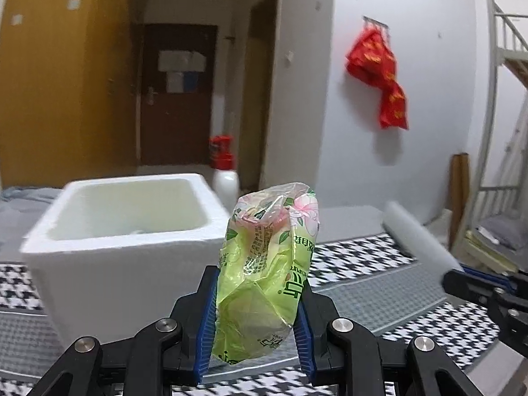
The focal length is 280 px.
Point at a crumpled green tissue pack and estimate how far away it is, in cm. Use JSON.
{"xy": [267, 271], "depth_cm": 10.1}
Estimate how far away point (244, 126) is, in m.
2.896
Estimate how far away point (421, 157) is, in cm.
174.8
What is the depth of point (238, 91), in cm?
301.4
